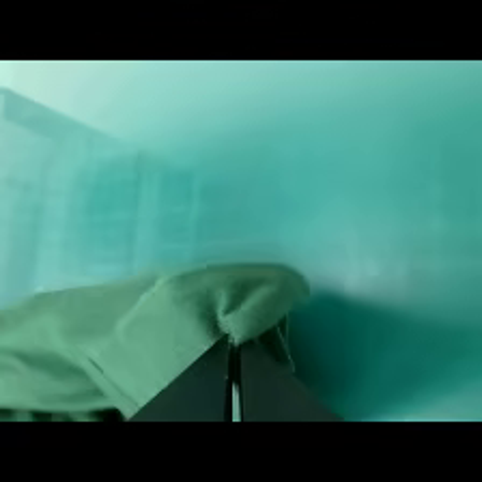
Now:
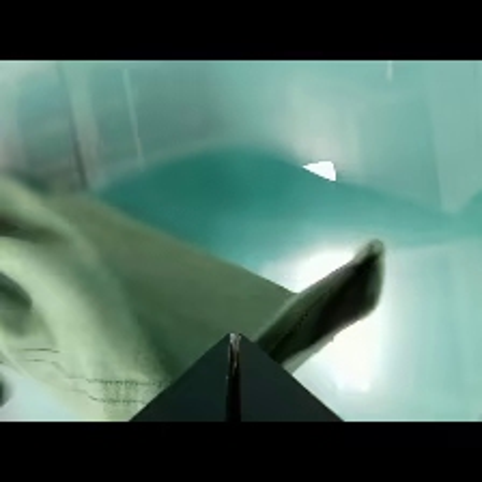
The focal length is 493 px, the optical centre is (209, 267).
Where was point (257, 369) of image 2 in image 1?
on the gripper
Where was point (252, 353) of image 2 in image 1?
on the gripper
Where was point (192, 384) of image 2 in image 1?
on the gripper
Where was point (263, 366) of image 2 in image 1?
on the gripper
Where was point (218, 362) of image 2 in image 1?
on the gripper
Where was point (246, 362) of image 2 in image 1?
on the gripper
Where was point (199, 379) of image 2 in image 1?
on the gripper
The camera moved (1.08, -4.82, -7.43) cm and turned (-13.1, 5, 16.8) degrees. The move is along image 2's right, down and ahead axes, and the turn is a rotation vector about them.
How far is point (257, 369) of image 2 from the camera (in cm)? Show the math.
In image 1: it moves with the camera, so can't triangulate
Estimated depth ≈ 13.3 cm
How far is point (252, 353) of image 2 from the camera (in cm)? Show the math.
In image 1: it moves with the camera, so can't triangulate
Estimated depth ≈ 14.4 cm
